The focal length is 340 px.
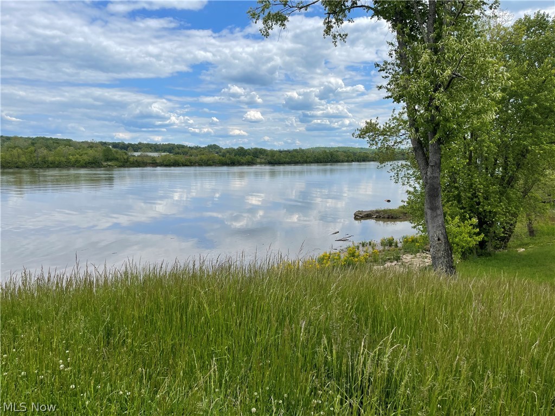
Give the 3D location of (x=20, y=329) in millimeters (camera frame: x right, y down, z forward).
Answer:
(-2671, 1261, 3500)

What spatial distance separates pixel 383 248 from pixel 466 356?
19411mm

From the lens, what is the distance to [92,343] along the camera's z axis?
9.95 feet

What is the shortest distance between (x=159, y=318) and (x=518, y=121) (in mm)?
19709

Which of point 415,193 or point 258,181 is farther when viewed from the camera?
point 258,181

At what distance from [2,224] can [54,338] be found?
92.6 feet

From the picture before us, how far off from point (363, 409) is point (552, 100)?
19.3m

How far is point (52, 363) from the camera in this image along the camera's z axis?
264cm

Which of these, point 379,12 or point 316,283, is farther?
point 379,12

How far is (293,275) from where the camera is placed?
197 inches

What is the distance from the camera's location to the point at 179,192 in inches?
2020

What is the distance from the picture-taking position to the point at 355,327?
10.3ft

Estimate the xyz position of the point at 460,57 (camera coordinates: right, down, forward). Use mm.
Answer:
(3993, -3273, 7320)

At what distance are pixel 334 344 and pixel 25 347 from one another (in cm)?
265

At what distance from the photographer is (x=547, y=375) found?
98.0 inches

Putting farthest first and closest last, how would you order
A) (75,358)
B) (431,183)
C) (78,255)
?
1. (78,255)
2. (431,183)
3. (75,358)

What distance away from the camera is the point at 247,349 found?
290 cm

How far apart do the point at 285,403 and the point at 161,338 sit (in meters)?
1.42

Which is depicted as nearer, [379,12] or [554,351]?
[554,351]

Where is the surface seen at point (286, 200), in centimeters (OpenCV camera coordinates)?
(115, -101, 4322)

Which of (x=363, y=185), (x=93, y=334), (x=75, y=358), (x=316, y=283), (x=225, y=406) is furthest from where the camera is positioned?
(x=363, y=185)

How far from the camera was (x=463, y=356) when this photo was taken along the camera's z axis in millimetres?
2539

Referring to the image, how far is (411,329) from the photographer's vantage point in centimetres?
317
